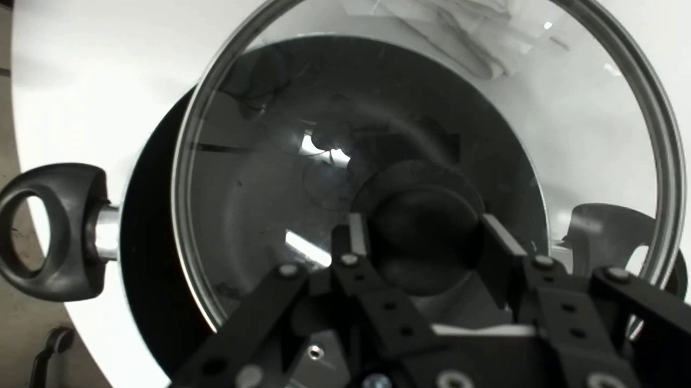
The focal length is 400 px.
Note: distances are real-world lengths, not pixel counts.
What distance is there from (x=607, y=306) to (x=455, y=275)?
0.055 meters

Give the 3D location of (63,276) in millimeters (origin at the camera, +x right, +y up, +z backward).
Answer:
(-164, -47, -230)

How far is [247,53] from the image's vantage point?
0.657 feet

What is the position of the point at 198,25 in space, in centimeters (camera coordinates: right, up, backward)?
(-11.8, 13.6, -31.7)

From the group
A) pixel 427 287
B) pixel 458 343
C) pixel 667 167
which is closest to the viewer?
pixel 458 343

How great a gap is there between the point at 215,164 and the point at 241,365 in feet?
0.488

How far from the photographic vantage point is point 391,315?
0.310ft

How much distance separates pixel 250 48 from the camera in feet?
0.656

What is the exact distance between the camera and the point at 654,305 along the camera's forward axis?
0.345ft

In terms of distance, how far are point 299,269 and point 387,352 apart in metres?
0.044

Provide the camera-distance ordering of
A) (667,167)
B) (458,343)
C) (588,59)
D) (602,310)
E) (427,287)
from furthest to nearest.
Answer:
(588,59), (667,167), (427,287), (602,310), (458,343)

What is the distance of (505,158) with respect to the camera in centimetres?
22.0

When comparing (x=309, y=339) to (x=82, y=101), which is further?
(x=82, y=101)

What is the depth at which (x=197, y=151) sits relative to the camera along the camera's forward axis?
20.7cm

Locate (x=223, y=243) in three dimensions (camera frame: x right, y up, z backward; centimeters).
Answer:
(-6.8, -2.7, -22.0)

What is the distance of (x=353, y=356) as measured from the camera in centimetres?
11.3

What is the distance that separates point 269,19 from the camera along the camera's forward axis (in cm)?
19.5

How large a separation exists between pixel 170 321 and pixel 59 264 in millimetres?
74

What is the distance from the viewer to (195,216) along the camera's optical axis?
0.213 m

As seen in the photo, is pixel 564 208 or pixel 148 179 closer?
pixel 148 179

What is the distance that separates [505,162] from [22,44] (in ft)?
1.243

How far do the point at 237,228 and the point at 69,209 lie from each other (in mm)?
98

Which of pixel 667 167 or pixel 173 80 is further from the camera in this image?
pixel 173 80
